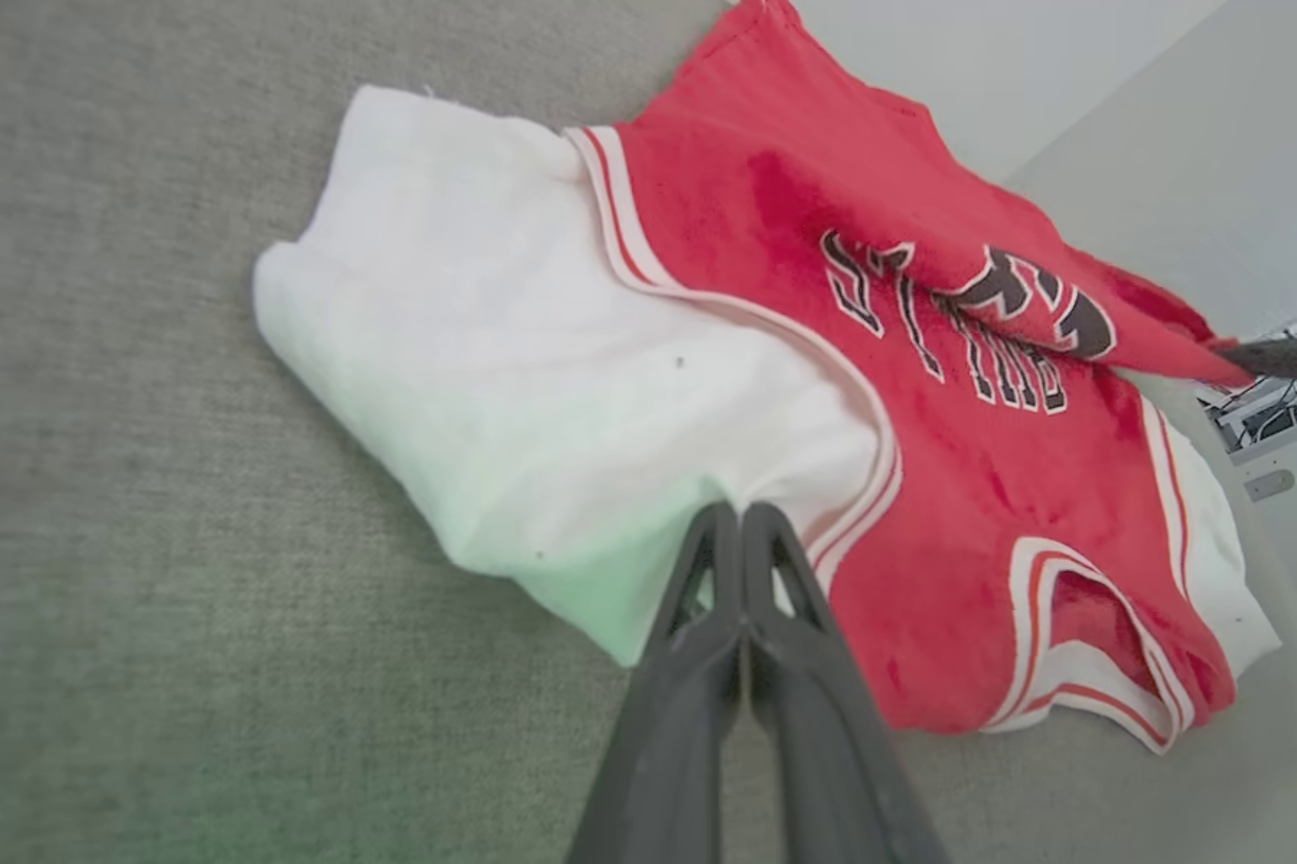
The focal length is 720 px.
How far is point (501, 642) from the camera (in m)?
0.13
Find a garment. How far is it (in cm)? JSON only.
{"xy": [1032, 571], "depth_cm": 22.6}
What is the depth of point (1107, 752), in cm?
23.8
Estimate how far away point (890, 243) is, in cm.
25.0
